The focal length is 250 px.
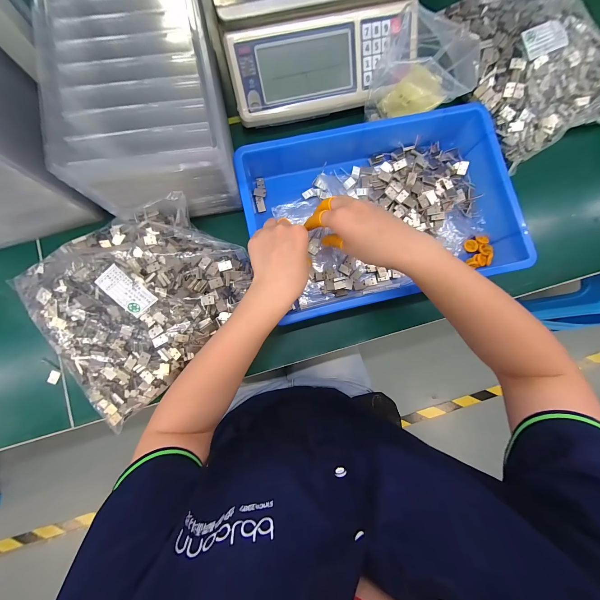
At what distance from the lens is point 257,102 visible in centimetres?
37.2

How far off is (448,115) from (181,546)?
0.562m

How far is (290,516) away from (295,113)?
1.601ft

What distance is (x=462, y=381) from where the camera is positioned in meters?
1.025

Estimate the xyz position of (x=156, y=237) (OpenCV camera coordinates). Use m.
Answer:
(-0.202, -0.088, 0.356)

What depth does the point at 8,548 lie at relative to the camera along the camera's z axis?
1030 millimetres

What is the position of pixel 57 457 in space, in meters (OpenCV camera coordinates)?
(-1.129, 0.733, 1.183)

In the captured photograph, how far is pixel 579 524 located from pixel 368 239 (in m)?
0.269

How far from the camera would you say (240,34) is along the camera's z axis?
33.1cm

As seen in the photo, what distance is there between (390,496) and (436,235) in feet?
1.143

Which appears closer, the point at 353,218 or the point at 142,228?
the point at 353,218

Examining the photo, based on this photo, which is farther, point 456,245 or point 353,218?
point 456,245

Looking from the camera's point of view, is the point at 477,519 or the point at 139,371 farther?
the point at 139,371

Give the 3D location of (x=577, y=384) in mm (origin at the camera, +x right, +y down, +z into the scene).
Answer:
(279, 85, 255)

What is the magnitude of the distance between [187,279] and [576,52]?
665 mm

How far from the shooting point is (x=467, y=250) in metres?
0.395

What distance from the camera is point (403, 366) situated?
3.845 ft

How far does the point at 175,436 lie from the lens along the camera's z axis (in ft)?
0.882

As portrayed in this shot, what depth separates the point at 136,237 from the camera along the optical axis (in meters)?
0.355

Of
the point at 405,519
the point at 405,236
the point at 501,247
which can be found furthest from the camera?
the point at 501,247

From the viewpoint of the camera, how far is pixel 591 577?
0.155 m

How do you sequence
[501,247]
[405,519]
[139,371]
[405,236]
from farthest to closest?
[501,247], [139,371], [405,236], [405,519]

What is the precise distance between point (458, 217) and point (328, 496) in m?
0.413
